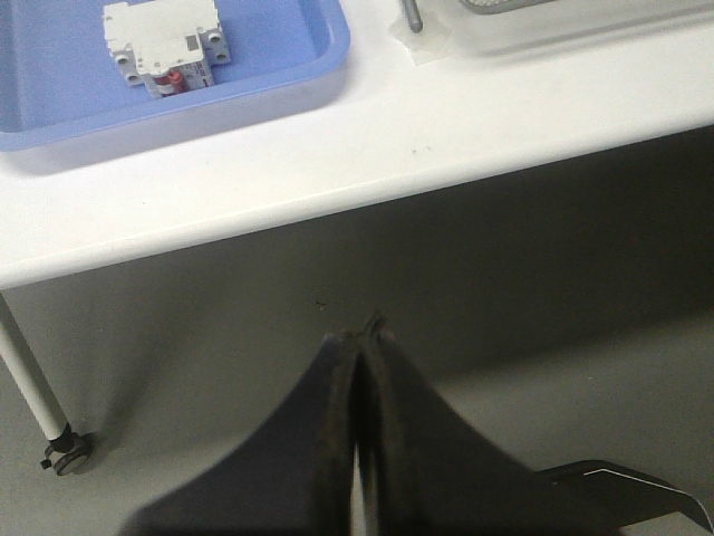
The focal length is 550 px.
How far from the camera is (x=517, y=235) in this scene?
106.2 centimetres

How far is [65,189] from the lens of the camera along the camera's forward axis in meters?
0.38

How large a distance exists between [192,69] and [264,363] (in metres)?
0.75

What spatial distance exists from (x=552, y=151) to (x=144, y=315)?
828 mm

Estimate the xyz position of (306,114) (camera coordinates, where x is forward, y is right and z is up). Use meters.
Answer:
(0.393, -0.037, 0.092)

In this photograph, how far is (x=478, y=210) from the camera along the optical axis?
980 mm

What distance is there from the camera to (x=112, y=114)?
0.36 m

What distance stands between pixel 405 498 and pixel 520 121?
367 millimetres

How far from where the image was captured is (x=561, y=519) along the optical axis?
61mm

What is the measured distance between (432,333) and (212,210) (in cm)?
76.5

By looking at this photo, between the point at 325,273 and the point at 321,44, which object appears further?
the point at 325,273

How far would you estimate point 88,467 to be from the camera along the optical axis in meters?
0.98

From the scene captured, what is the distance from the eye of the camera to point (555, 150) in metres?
0.38

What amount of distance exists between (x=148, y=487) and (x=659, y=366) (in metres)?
0.95

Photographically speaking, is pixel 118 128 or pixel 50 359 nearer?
pixel 118 128

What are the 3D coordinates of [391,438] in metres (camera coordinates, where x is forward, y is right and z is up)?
(0.079, 0.005, -0.028)

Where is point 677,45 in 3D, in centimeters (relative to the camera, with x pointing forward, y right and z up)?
(38.9, 22.6, 13.9)

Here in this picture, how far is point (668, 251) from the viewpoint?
1104 mm

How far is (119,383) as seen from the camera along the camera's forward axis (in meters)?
1.02

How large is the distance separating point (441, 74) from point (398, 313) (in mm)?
722

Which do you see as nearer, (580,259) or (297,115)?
(297,115)
